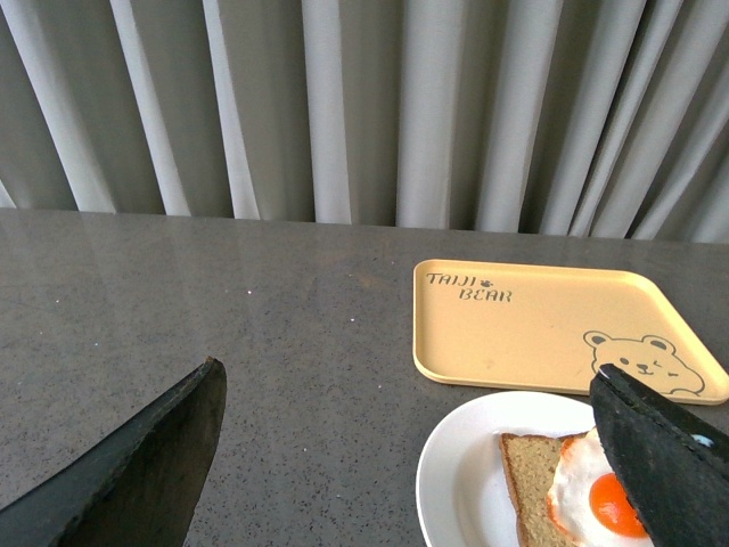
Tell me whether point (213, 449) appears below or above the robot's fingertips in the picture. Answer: Below.
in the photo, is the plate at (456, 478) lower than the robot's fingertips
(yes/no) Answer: Yes.
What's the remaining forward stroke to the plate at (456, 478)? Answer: Approx. 14.2 cm.
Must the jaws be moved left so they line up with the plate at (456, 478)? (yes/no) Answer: No.
